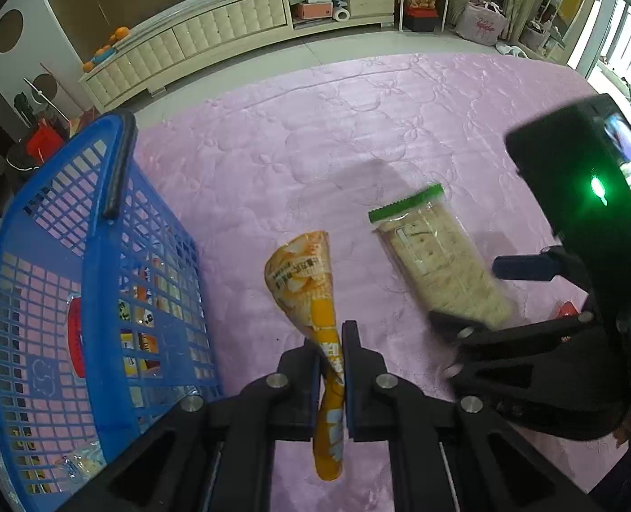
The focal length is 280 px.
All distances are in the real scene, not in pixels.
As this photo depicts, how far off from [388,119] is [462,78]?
0.494 ft

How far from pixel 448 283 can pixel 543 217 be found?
5.19 inches

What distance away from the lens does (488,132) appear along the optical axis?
8.90 inches

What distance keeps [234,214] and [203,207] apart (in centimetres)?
3.4

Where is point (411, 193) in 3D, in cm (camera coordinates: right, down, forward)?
(7.7, -5.1, 20.7)

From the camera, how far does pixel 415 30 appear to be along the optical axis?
1063 mm

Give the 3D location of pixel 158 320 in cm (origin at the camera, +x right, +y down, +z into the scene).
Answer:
(-7.5, 3.0, 11.2)

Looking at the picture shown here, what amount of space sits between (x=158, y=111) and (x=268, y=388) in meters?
1.420

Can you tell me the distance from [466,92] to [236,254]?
0.314m

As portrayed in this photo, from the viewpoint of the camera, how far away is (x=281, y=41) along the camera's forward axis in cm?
112.3

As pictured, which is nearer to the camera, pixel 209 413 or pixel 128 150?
pixel 209 413

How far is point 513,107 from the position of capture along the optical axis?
23.8cm

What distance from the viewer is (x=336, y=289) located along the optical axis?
0.184 m

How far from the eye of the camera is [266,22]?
95.8 cm

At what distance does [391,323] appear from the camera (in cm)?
17.0

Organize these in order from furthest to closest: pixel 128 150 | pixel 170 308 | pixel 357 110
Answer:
pixel 357 110, pixel 170 308, pixel 128 150

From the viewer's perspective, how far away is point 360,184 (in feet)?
0.708

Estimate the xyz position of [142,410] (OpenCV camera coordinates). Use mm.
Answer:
(-62, 54, 71)

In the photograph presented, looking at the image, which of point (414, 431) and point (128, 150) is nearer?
point (414, 431)

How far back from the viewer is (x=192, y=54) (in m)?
0.986

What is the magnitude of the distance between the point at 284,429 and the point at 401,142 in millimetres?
241

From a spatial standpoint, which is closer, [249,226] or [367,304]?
[367,304]

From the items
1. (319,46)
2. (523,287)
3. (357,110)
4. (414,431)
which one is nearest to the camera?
(414,431)
